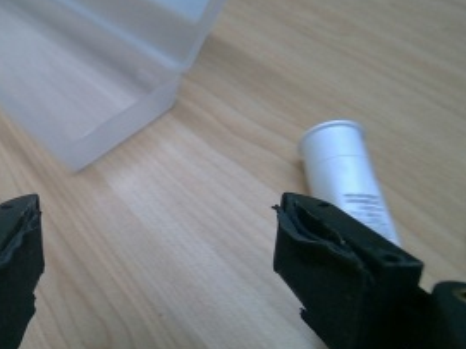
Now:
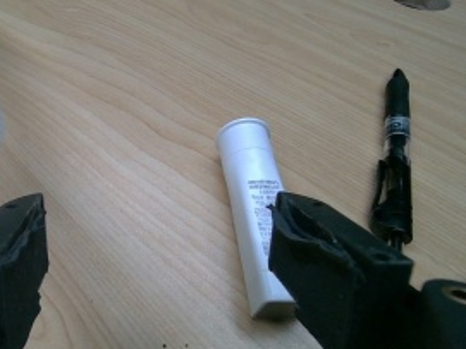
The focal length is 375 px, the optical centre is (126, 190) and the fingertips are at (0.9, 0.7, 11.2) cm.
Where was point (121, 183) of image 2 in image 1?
[190, 182]
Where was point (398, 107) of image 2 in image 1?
out of view
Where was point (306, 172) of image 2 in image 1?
[399, 185]
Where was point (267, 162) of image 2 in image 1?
[365, 173]
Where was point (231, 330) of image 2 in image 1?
out of view
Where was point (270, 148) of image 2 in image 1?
[368, 157]
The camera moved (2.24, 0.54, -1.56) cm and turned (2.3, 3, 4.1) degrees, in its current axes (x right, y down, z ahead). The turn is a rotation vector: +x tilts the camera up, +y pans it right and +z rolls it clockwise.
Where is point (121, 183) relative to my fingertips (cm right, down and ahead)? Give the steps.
Same point in image 1: (190, 182)
Lens distortion: small
Corrected for the turn = (190, 182) rotated by (-2.3, -3, -4.1) degrees = (170, 193)
Parallax in x = 170 - 121 = 49 px
Pixels from centre = 170 - 126 = 44 px
Depth = (focal length × move right - pixels from centre × move ahead) / parallax = (375 × 2.24 - 44 × (-1.56)) / 49 = (840 - (-68.64)) / 49 = 908.64 / 49 = 18.5 cm
Right of the camera = (x - centre x) × depth / focal length = (121 - 126) × 18.5 / 375 = -0.2 cm
Down from the camera = (y - centre y) × depth / focal length = (183 - 190) × 18.5 / 375 = -0.3 cm
From the fingertips = (right, down, depth) - fingertips = (-0.2, -0.3, 18.5) - (0.9, 0.7, 11.2) = (-1.1, -1.0, 7.3) cm
Between the fingers? no
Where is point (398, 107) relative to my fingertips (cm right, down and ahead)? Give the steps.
Same point in image 1: out of view, so can't triangulate
Estimated depth ≈ 21.0 cm
Right of the camera ≈ 15.4 cm
Down from the camera ≈ -4.7 cm
From the fingertips = (right, down, depth) - fingertips = (15.4, -4.7, 21.0) - (0.9, 0.7, 11.2) = (14.5, -5.4, 9.8) cm
Between the fingers? no
